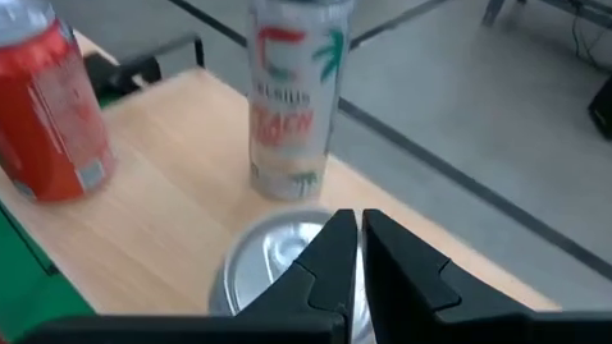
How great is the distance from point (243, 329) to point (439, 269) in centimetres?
4.7

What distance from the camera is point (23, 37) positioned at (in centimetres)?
21.4

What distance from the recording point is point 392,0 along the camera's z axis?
273.1 cm

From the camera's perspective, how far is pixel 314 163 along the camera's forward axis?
0.283 meters

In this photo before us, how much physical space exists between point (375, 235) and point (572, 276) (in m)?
1.672

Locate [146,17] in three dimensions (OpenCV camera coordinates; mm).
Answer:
(-886, -866, 2322)

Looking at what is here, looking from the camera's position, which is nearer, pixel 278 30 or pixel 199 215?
pixel 278 30

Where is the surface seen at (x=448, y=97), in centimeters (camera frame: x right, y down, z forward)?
(72.9, -37.9, 207.1)

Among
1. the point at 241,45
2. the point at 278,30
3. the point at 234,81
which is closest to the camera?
the point at 278,30

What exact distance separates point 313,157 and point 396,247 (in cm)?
20.0

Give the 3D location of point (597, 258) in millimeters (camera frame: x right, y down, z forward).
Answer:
(1079, 323, 1484)

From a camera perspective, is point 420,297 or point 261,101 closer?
point 420,297

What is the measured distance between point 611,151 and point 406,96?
1.002 m

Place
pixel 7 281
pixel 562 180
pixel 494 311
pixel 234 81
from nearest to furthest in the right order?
pixel 494 311 → pixel 7 281 → pixel 562 180 → pixel 234 81

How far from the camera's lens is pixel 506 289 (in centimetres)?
28.1

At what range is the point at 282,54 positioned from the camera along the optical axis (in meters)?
0.214

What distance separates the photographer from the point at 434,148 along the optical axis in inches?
71.47

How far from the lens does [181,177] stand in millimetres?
316

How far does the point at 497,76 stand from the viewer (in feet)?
7.329

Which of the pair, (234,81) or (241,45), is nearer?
(234,81)

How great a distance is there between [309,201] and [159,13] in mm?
2386

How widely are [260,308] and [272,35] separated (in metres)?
0.173

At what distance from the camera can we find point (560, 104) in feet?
6.896
